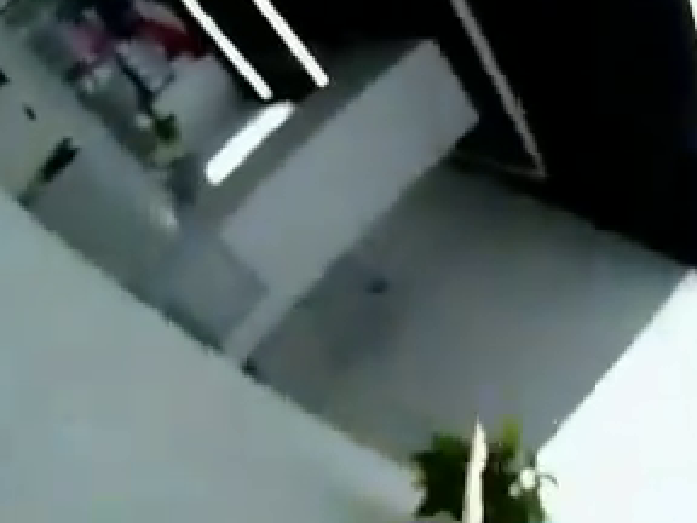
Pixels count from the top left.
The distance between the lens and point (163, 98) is 5.18 m.
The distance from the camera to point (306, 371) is 3.47 m.
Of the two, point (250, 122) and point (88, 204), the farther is point (250, 122).
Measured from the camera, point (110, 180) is 1.20 m away.
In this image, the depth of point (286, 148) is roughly 2.86 m.
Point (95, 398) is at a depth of 0.64 m.
